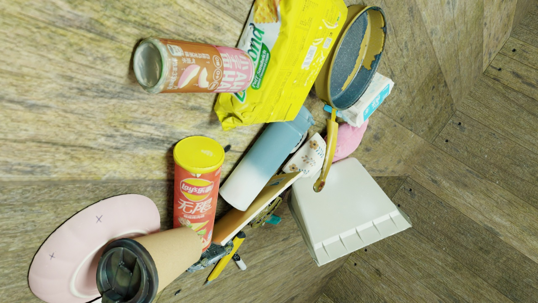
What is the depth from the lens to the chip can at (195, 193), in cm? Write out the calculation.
Opposite edges: (220, 145), (203, 252)
True size across the line of sight ≈ 17.1 cm
Apparent size = √((220 - 203)² + (252 - 145)²) = 108 px
Focal length ≈ 390 px
Depth = focal length · true size / apparent size = 390 · 17.1 / 108 = 61.8 cm
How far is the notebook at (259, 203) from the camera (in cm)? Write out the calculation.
Opposite edges: (212, 243), (292, 172)
True size across the line of sight ≈ 20.7 cm
Apparent size = √((292 - 212)² + (243 - 172)²) = 107 px
Depth = focal length · true size / apparent size = 390 · 20.7 / 107 = 75.4 cm
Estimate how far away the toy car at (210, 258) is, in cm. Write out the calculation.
Opposite edges: (186, 270), (232, 241)
True size across the line of sight ≈ 10.9 cm
Apparent size = √((232 - 186)² + (270 - 241)²) = 54 px
Depth = focal length · true size / apparent size = 390 · 10.9 / 54 = 78.7 cm
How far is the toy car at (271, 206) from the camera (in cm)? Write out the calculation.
Opposite edges: (248, 224), (287, 188)
True size across the line of sight ≈ 12.1 cm
Apparent size = √((287 - 248)² + (224 - 188)²) = 53 px
Depth = focal length · true size / apparent size = 390 · 12.1 / 53 = 89.0 cm
